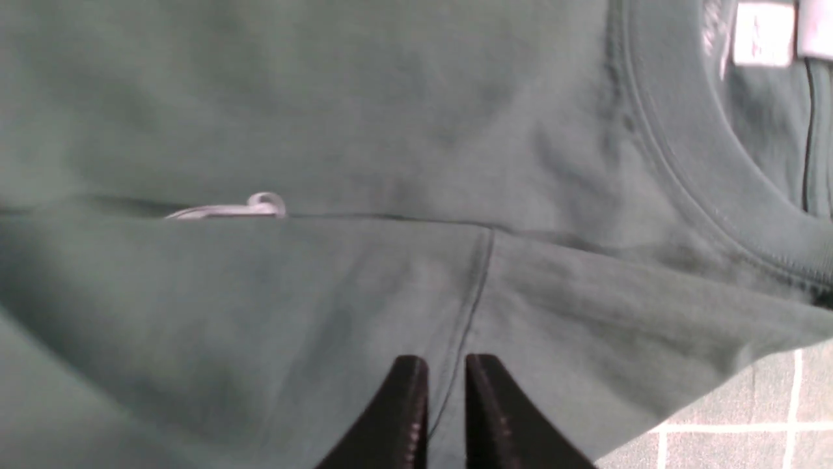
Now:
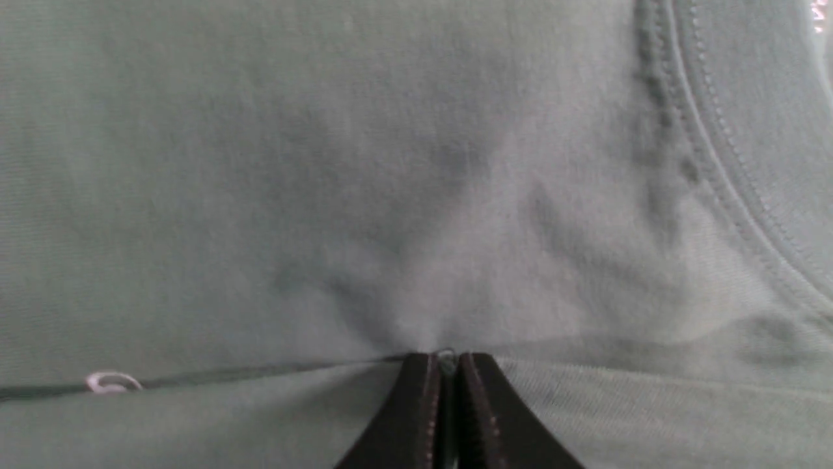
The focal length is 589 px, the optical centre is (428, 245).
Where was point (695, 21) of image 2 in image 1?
[639, 38]
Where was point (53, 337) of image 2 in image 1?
[250, 165]
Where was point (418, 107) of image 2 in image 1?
[477, 63]
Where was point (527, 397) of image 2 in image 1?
[519, 254]
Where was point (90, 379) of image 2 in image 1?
[263, 197]
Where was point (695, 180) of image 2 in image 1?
[632, 131]
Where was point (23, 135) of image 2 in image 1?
[262, 45]
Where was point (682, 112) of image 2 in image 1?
[627, 88]
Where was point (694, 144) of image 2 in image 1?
[633, 109]
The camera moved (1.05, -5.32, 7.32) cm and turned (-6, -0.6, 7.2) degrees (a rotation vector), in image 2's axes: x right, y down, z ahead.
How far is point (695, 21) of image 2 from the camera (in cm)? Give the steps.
In image 1: (639, 38)
Lens distortion: small
Without the rotation = (639, 38) rotated by (6, 0.6, -7.2) degrees = (623, -62)
Parallax in y = -62 − 21 = -83 px
Pixels from centre = -62 − 245 = -307 px
Depth = (focal length × move down − pixels from centre × move ahead) ÷ parallax = (589 × (-5.32) − (-307) × 7.32) ÷ (-83) = (-3133.48 − (-2247.24)) ÷ (-83) = -886.24 ÷ (-83) = 10.7 cm
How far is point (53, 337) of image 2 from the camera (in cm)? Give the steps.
In image 1: (250, 165)
Lens distortion: small
Without the rotation = (250, 165) rotated by (6, 0.6, -7.2) degrees = (241, 125)
Parallax in y = 125 − 337 = -212 px
Pixels from centre = 125 − 245 = -120 px
Depth = (focal length × move down − pixels from centre × move ahead) ÷ parallax = (589 × (-5.32) − (-120) × 7.32) ÷ (-212) = (-3133.48 − (-878.4)) ÷ (-212) = -2255.08 ÷ (-212) = 10.6 cm
